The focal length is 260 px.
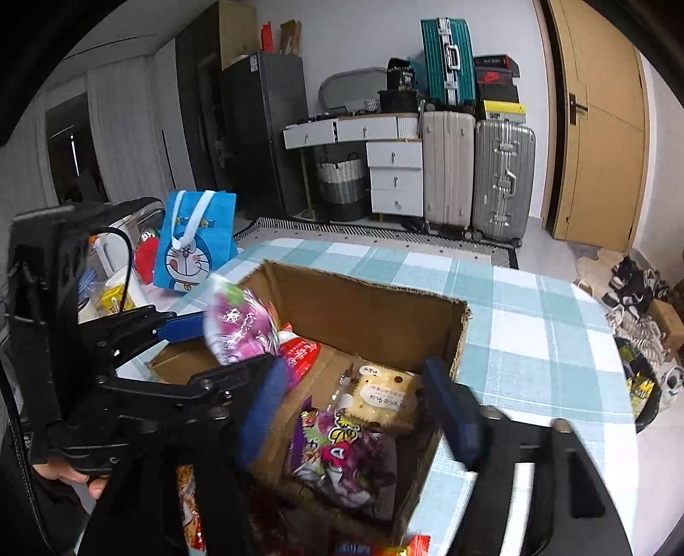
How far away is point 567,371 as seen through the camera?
23.3 centimetres

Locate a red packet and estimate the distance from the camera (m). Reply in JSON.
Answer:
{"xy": [299, 351], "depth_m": 0.262}

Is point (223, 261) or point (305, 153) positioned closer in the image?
point (223, 261)

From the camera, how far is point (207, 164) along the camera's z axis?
231.5cm

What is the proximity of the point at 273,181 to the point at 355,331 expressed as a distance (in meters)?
2.13

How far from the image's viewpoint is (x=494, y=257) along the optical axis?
1.43m

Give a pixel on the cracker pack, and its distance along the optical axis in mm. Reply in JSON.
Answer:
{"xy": [381, 398], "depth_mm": 206}

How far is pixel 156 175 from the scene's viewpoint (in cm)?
245.1

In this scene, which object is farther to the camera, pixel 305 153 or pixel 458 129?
pixel 305 153

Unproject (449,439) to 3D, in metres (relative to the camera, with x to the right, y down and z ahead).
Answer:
(0.031, 0.046, 0.072)

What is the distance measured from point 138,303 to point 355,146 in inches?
72.43

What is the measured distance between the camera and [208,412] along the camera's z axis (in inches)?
2.70

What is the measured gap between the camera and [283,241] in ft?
1.99

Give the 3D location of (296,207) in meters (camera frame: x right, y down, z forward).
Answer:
(-0.529, -0.808, 2.244)

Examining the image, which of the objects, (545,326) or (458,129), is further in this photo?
(458,129)

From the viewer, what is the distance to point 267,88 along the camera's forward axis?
1.51m

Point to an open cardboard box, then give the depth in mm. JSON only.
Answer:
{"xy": [364, 295], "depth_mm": 226}

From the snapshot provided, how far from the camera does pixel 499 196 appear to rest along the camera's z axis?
1.35 metres

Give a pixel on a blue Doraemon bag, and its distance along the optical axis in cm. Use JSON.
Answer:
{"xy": [193, 240], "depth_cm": 53.7}

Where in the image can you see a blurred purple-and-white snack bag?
(240, 325)

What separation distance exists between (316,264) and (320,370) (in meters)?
0.26

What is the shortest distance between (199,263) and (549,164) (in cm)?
227.0
